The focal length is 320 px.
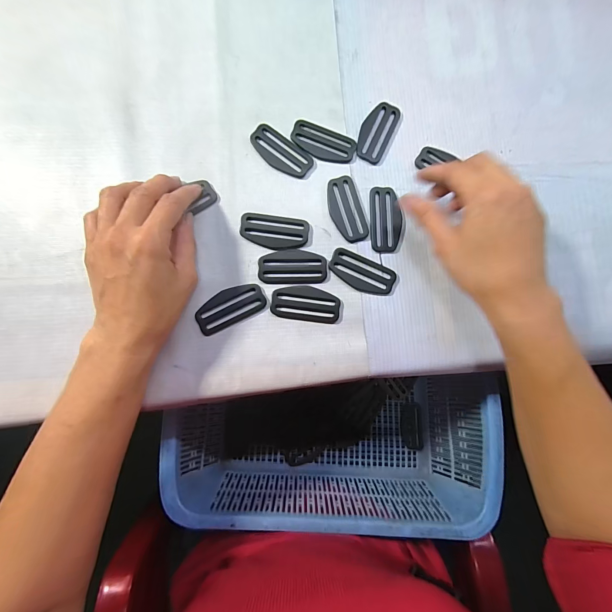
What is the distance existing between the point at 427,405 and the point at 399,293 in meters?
0.238

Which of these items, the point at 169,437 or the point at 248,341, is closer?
the point at 248,341

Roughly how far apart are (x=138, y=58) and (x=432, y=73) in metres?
0.279

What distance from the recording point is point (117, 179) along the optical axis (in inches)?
11.03

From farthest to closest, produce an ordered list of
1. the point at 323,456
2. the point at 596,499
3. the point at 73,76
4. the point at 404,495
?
the point at 323,456, the point at 404,495, the point at 73,76, the point at 596,499

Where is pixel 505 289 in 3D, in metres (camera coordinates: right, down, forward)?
(0.129, -0.011, 0.208)

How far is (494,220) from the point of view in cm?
20.6

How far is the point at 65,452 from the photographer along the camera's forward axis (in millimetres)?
211

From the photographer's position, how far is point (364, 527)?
12.75 inches

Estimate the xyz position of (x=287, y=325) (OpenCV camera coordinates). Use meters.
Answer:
(-0.016, 0.017, 0.278)

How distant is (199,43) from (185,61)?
23mm

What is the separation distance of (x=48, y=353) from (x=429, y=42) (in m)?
0.452

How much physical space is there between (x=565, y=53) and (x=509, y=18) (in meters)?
0.067

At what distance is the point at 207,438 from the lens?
39.5 centimetres

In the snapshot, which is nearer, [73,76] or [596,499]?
[596,499]

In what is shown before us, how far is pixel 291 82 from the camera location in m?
0.303

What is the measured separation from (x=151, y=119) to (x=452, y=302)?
0.318 m

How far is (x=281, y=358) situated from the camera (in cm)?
27.6

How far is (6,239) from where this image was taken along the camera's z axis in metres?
0.271

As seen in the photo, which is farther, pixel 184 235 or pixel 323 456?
pixel 323 456

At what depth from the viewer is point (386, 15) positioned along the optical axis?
31.7 cm

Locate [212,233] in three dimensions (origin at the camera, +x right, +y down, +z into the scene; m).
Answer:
(-0.082, -0.064, 0.283)

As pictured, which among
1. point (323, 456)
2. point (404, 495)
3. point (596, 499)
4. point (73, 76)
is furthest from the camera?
point (323, 456)
